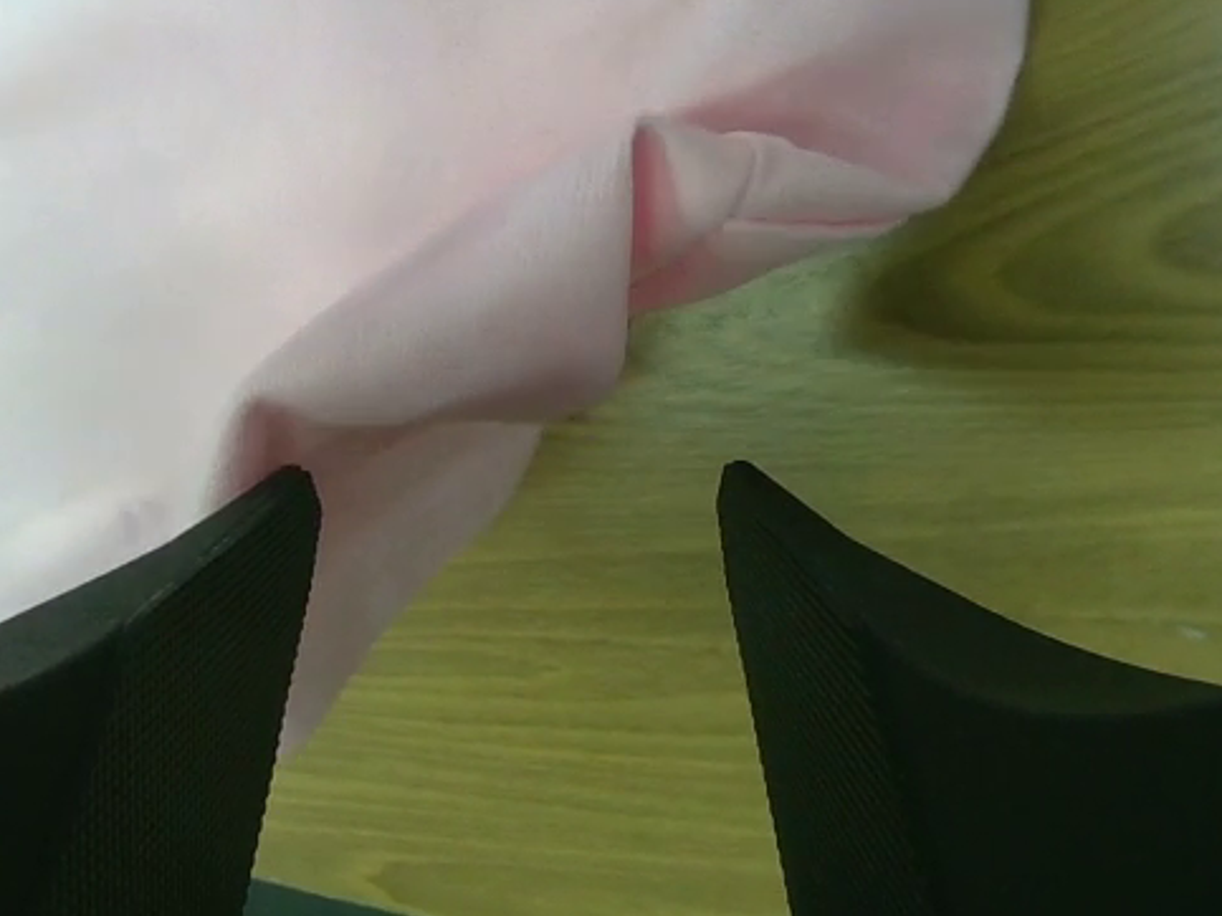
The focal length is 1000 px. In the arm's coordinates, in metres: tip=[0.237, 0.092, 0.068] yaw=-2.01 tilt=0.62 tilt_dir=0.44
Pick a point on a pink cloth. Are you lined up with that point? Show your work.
Pink cloth: pixel (226, 110)
Going straight down, the gripper lands at: (590, 408)
Gap right in the image ≈ -0.090 m
Gap up in the image ≈ 0.036 m
Image right, in the arm's axes = (cos(yaw), sin(yaw)) = (cos(-2.01), sin(-2.01)) = (-0.425, -0.905)
Image up, in the arm's axes = (-sin(yaw), cos(yaw)) = (0.905, -0.425)
Move = gap right · image right + gap up · image up = -0.090 · (-0.425, -0.905) + 0.036 · (0.905, -0.425) = (0.071, 0.066) m
Goal = tip + move = (0.237, 0.092) + (0.071, 0.066) = (0.308, 0.158) m
Distance to move = √(0.071² + 0.066²) = 0.097 m
Lined up (within 0.02 m)? 0.097 ≥ 0.02, so no
